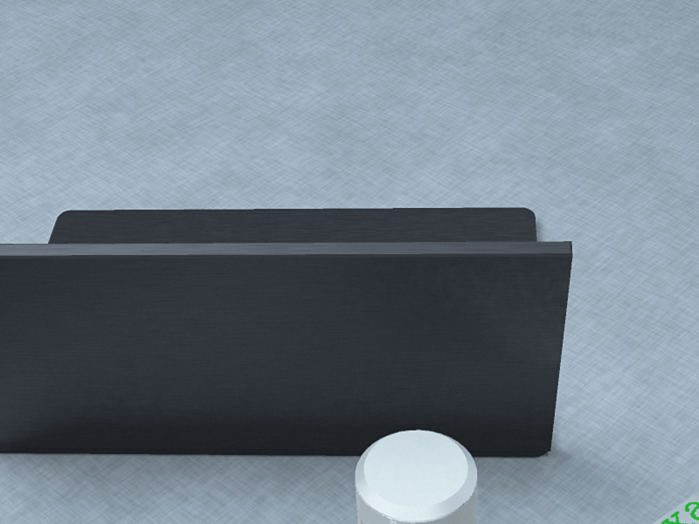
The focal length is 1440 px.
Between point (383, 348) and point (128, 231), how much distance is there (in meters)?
0.316

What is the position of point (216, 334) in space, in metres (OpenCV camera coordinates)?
(-0.065, 0.035, 0.703)

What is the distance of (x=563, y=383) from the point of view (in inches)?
33.53

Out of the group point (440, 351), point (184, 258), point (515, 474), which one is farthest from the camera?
point (515, 474)

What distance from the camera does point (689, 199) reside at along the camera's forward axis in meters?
0.985

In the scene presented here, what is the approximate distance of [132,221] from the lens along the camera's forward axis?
0.979 m

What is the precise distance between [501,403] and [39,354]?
238 millimetres

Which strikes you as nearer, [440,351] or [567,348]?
[440,351]

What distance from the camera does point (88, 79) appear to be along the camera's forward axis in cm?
115.1

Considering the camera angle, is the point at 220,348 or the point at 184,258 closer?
the point at 184,258

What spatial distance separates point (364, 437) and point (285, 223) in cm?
22.0

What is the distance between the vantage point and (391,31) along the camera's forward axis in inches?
46.61

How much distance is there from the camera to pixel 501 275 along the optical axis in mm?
647

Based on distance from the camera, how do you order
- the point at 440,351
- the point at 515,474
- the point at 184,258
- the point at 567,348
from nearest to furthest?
the point at 184,258, the point at 440,351, the point at 515,474, the point at 567,348

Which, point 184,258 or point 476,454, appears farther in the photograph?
point 476,454

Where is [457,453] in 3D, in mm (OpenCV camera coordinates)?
(47, 84, 629)

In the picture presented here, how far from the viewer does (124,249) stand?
64.9 cm

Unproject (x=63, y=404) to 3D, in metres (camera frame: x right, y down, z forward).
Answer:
(-0.153, 0.077, 0.775)

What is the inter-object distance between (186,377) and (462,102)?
16.96 inches

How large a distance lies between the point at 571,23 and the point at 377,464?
0.644 m

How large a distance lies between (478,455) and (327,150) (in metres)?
0.324

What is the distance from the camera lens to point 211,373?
29.03 inches

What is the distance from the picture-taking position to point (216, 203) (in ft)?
3.317
